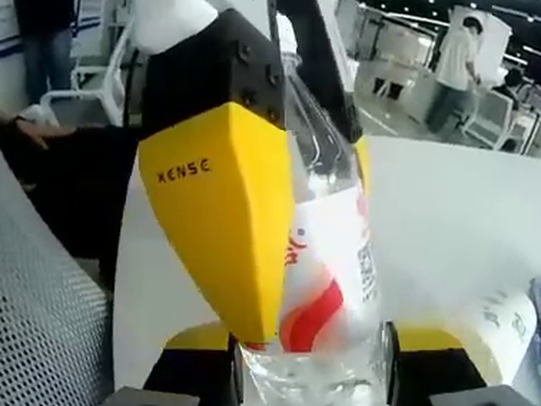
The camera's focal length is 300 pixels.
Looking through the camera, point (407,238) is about 26.9 centimetres away.
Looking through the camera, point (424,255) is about 25.0 centimetres away.
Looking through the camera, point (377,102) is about 404.6 centimetres away.
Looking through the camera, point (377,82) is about 438.7 centimetres away.
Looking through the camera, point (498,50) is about 322.4 centimetres away.
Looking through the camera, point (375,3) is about 446.2 centimetres away.
